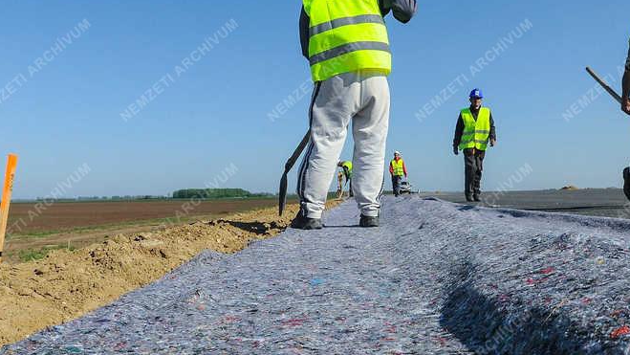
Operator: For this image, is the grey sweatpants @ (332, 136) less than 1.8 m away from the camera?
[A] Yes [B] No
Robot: [B]
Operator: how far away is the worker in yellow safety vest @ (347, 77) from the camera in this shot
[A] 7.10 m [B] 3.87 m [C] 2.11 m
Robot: [B]
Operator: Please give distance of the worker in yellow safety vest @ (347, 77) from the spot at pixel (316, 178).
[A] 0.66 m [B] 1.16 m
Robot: [A]
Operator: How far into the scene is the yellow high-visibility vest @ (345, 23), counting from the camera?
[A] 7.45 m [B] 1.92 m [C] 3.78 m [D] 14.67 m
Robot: [C]
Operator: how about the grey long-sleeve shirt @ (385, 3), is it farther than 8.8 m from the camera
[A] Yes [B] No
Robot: [B]
